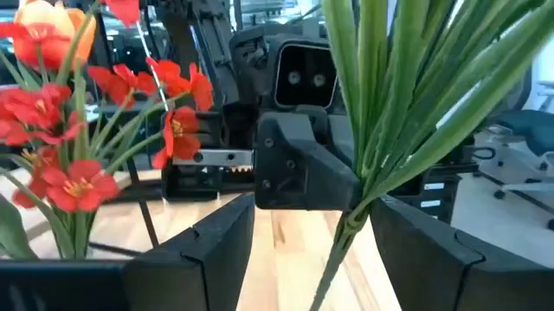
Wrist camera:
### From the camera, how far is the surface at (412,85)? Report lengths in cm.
8.5cm

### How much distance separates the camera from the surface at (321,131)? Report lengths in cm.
18.9cm

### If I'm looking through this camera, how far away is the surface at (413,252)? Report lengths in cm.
7.6cm

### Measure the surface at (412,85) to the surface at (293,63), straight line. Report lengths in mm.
113mm

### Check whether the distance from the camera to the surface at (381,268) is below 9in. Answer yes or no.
no

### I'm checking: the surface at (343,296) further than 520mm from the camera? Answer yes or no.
no

